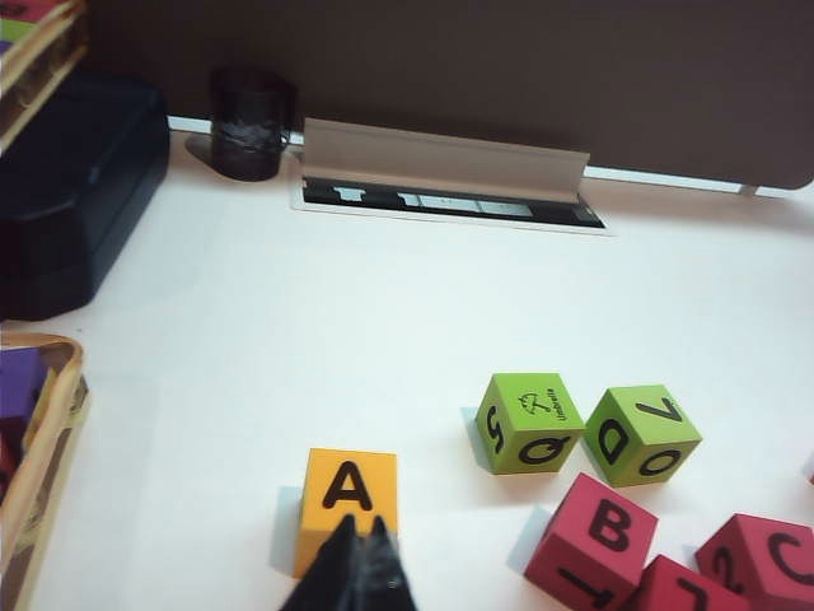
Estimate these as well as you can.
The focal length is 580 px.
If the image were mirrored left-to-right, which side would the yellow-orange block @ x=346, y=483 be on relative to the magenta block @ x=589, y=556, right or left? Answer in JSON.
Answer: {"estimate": "right"}
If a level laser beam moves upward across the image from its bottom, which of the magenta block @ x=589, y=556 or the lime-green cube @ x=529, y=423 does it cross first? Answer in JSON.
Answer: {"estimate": "the magenta block"}
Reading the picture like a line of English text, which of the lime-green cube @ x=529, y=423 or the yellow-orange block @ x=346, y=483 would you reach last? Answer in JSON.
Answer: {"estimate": "the lime-green cube"}
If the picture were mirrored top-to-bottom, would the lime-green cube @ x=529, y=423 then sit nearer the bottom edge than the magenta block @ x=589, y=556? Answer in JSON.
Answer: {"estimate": "yes"}
